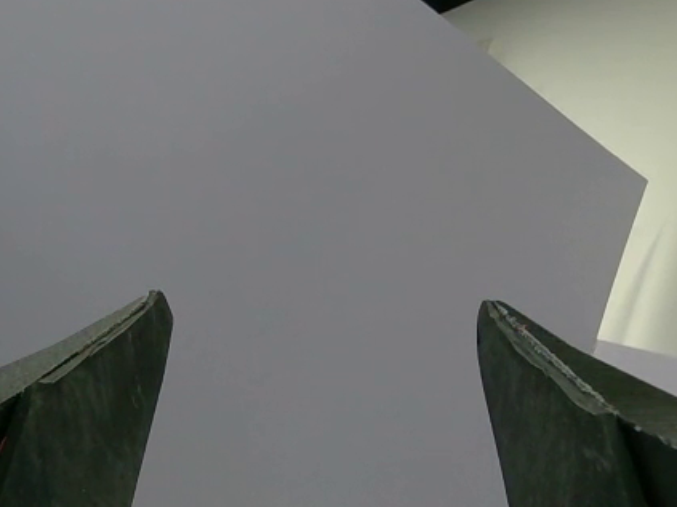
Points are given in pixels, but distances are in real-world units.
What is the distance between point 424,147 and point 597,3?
3.866 ft

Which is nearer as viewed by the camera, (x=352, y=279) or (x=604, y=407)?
(x=604, y=407)

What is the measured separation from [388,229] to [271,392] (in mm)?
289

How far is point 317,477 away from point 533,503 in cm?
82.6

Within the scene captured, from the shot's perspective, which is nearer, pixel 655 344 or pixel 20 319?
pixel 20 319

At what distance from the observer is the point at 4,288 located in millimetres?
689

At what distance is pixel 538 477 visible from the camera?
0.352ft

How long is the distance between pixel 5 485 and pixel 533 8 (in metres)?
2.239

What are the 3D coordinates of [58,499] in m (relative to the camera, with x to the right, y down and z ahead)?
(-0.043, 0.038, 0.097)

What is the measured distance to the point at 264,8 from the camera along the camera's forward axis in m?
0.820

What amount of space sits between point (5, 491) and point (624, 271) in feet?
4.735

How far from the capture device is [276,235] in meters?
0.844

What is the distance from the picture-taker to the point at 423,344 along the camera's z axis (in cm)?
97.4

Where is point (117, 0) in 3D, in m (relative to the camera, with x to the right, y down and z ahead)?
(-0.261, -0.298, 0.730)

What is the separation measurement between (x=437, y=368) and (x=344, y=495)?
0.236 metres

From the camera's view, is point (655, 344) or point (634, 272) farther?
point (634, 272)

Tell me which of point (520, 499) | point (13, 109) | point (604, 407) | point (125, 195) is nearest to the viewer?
point (604, 407)

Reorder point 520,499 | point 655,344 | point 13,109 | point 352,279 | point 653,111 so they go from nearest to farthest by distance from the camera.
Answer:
point 520,499 < point 13,109 < point 352,279 < point 655,344 < point 653,111

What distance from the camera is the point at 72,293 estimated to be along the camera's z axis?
0.723 meters

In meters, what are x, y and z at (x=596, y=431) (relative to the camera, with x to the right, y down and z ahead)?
(0.033, 0.023, 0.080)

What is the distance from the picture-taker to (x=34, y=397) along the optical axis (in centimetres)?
8.8

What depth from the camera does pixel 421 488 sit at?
3.218ft

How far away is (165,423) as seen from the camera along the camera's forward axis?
78.2 cm
